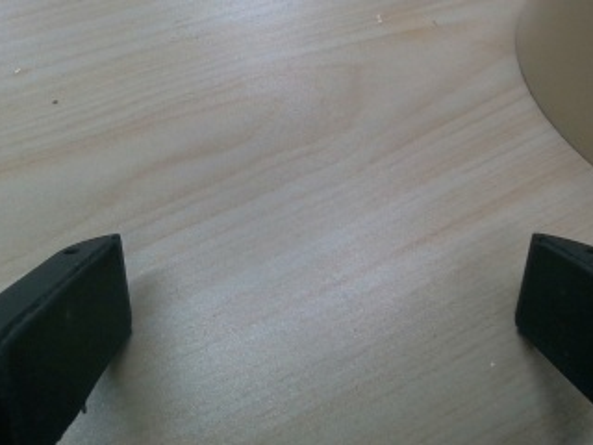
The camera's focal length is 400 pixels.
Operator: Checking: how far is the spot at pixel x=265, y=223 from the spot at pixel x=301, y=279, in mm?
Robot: Approximately 21 mm.
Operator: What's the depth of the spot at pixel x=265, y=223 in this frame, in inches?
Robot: Approximately 5.0 in.
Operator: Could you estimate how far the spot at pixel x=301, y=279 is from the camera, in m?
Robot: Approximately 0.120 m.
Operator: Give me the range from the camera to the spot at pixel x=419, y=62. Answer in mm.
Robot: Approximately 161 mm.
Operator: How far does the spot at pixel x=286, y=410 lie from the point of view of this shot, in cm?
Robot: Approximately 10.5 cm.
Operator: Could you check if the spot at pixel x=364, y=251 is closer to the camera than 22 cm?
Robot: Yes.
